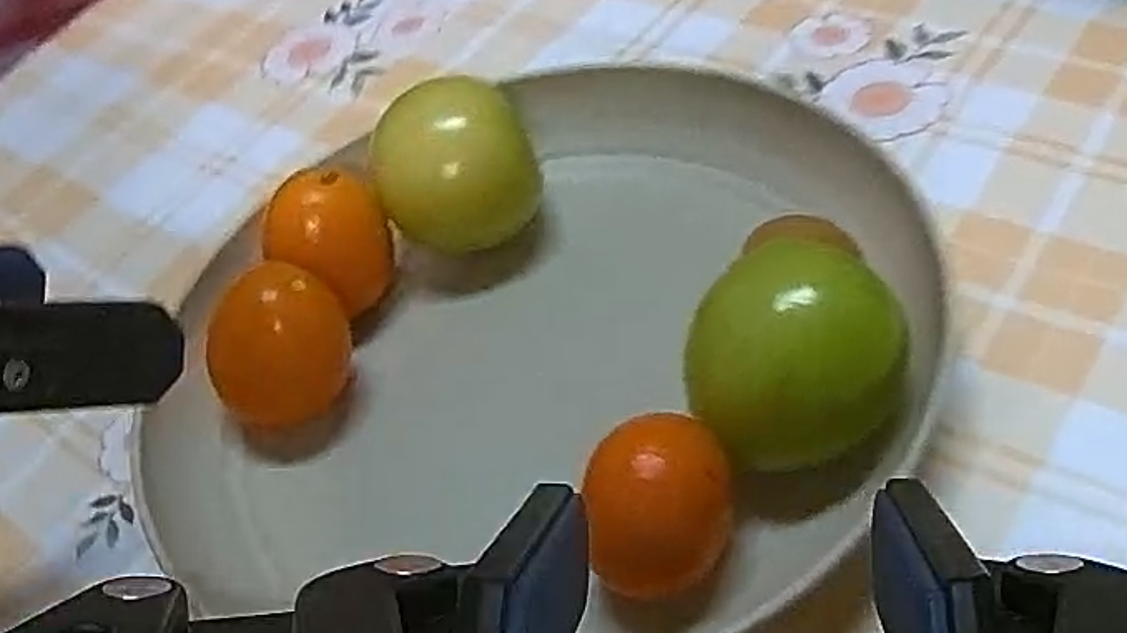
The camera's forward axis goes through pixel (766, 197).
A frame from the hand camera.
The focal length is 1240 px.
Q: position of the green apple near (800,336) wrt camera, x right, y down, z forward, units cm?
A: (1.4, 2.4, 24.6)
